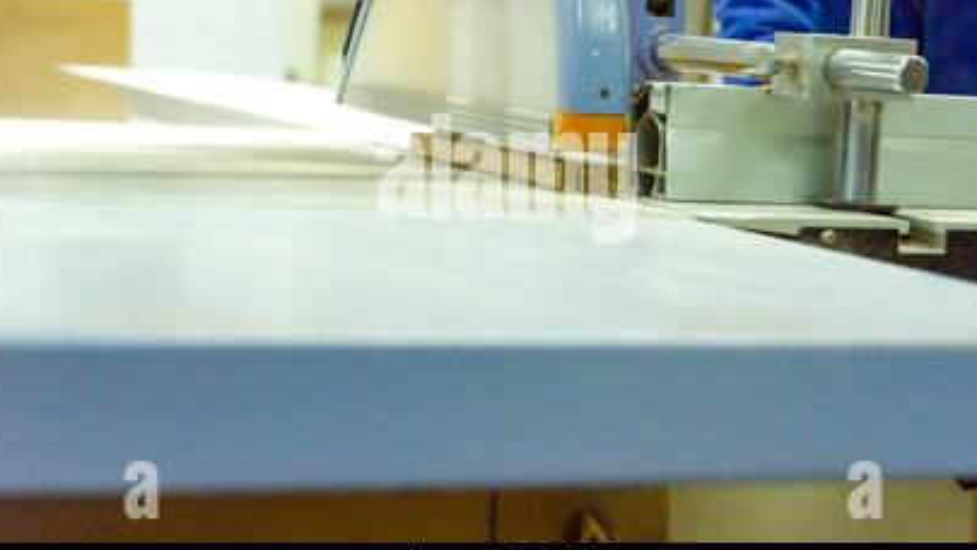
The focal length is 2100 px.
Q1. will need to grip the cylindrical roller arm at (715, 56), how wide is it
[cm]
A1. 3.0 cm

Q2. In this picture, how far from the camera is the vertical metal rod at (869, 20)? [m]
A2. 1.790 m

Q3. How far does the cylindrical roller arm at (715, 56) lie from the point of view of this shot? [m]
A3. 1.861 m

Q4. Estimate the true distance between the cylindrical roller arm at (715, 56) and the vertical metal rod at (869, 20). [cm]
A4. 14.6 cm

